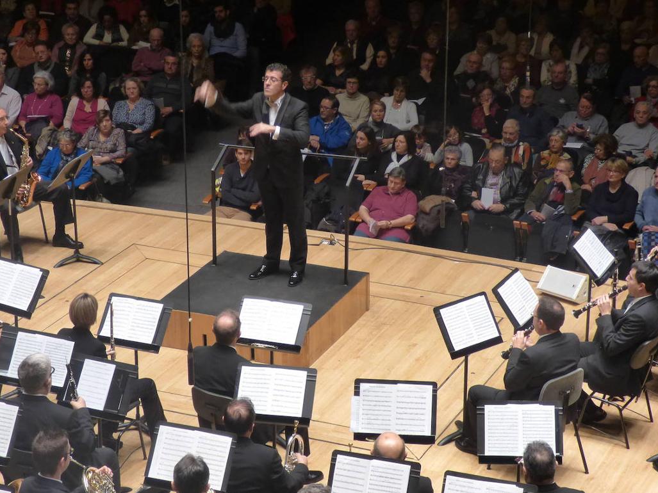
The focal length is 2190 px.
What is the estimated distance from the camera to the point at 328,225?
54.5 ft

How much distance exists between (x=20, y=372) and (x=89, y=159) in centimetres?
865

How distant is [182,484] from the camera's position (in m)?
8.15

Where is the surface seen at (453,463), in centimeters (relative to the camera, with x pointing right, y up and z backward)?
(63, -109, -1101)

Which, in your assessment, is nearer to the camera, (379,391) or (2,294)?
(379,391)

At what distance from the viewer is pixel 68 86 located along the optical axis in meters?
20.2

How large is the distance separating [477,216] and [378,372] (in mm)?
3511

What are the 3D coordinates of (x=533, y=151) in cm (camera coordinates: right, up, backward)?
(157, 73, -1678)

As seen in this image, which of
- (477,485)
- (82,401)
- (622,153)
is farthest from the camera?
(622,153)

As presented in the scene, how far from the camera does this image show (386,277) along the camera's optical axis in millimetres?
15247

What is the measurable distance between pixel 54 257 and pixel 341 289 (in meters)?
2.94

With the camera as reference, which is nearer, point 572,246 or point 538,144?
point 572,246

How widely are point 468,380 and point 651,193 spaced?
10.4 ft

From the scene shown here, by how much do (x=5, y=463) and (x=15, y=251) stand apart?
6.18 metres

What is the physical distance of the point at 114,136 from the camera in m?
18.2

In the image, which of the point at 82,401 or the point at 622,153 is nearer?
the point at 82,401

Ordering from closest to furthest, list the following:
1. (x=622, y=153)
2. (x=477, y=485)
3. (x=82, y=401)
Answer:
(x=477, y=485) → (x=82, y=401) → (x=622, y=153)

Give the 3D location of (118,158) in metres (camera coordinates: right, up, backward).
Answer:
(-1.76, 0.74, -18.25)

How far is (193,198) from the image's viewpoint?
1918cm

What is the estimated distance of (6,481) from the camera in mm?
9713

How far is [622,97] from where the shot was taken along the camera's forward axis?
1746 centimetres

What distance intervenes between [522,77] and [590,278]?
16.1 feet

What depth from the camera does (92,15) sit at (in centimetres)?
2173
